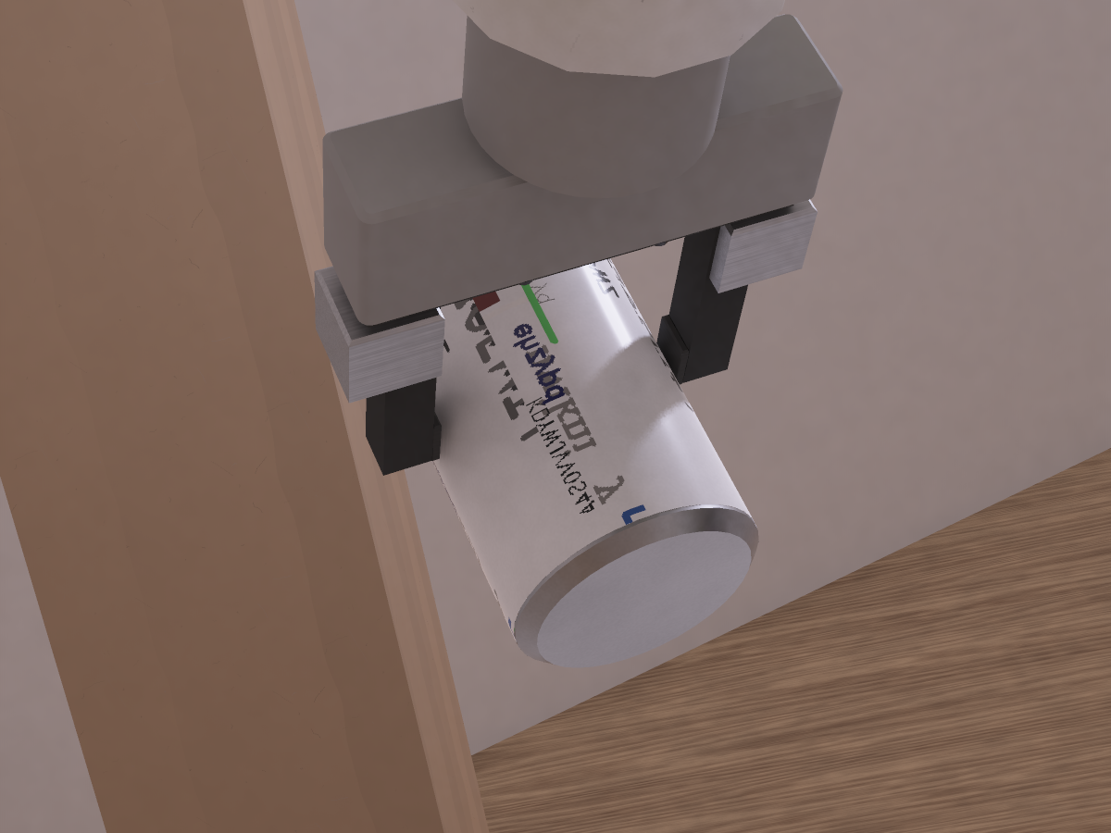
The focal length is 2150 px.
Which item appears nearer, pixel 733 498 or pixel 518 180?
pixel 518 180

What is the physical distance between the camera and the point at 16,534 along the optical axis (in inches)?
102.11

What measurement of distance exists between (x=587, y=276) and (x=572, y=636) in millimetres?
92

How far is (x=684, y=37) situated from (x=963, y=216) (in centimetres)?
301.3

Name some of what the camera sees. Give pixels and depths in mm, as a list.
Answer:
- can (583, 471): 514 mm

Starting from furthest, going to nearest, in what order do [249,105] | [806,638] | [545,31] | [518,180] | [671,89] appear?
[806,638] > [249,105] > [518,180] > [671,89] > [545,31]

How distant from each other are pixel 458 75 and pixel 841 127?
65.8cm

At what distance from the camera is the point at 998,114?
334.6cm

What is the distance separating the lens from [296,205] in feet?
4.115

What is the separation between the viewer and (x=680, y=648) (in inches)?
125.15

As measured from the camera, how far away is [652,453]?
20.36 inches

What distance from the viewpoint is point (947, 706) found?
287.0 centimetres

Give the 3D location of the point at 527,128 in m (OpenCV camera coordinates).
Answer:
(-0.006, -0.059, 0.437)

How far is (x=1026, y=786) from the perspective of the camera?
8.656ft

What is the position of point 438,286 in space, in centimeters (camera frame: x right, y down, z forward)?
(-2.6, -2.9, 47.3)

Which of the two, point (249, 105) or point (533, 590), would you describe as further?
point (249, 105)

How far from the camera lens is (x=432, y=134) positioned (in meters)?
0.459

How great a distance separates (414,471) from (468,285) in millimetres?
2412
